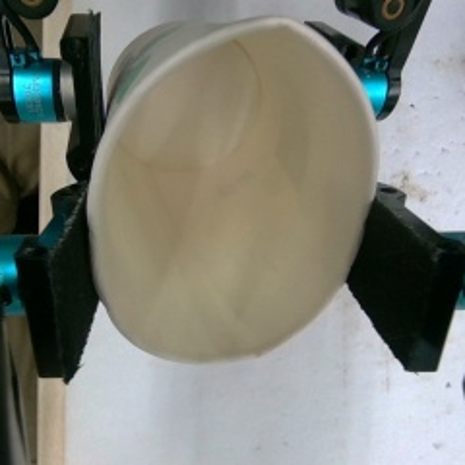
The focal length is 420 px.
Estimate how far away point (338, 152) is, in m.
0.098
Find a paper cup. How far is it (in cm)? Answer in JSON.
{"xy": [237, 165], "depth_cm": 13.9}
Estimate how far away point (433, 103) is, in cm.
22.3
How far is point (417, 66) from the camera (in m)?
0.223
